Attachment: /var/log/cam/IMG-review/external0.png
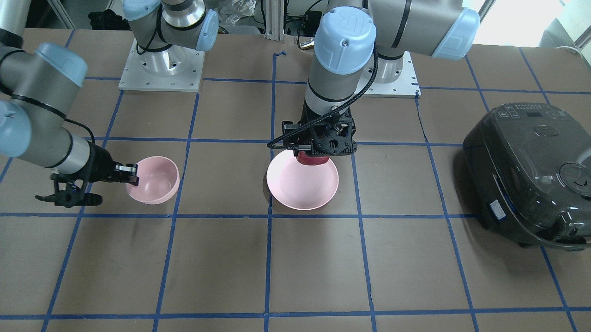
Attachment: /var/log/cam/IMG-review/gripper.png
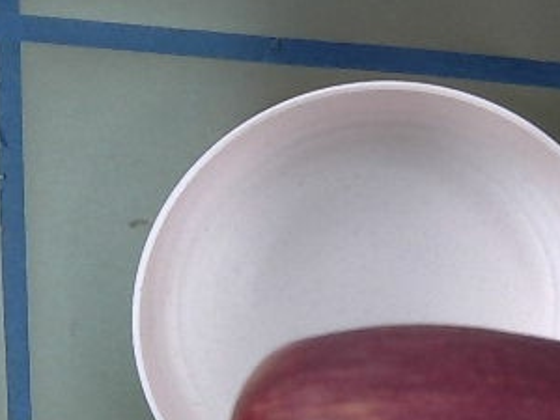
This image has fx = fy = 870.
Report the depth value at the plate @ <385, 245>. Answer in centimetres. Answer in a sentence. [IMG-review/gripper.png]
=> Relative to the camera, the plate @ <385, 245> sits at a depth of 35.3 cm.
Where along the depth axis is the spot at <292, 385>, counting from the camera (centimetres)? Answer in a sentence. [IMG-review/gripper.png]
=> The estimated depth of the spot at <292, 385> from the camera is 12.8 cm.
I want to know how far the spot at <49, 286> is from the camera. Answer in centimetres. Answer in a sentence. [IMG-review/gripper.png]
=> The camera is separated from the spot at <49, 286> by 37.3 cm.
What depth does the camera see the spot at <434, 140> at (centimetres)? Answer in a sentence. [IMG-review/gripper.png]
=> Measured from the camera, the spot at <434, 140> is 33.5 cm away.
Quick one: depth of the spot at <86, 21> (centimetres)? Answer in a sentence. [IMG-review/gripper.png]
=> The photo places the spot at <86, 21> at a depth of 34.8 cm.
